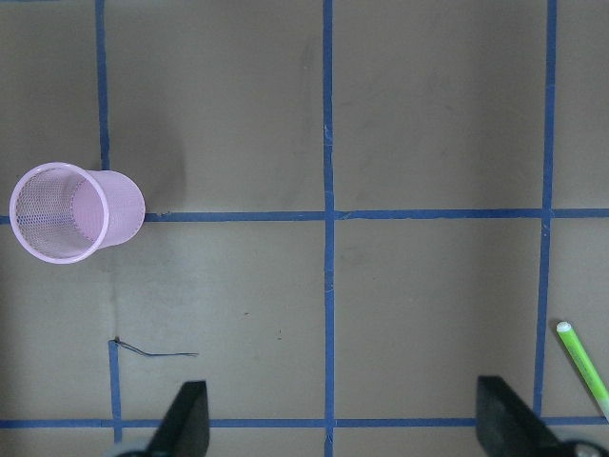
Tell me how far into the scene the point at (528, 146) sits, measured from the camera.
Answer:
478 millimeters
I need to know if the point at (94, 116) is closer than 1000 millimeters to the camera. (Y/N)
Answer:
Y
how far between the point at (404, 343) and the point at (377, 222)
Answer:
141 millimeters
Give the depth of the point at (404, 343) relative to the camera.
Answer:
499 millimeters
What distance separates the point at (528, 146) from the point at (533, 231)?
Answer:
94 millimeters
depth from camera for the point at (305, 18)
Answer:
468 millimeters
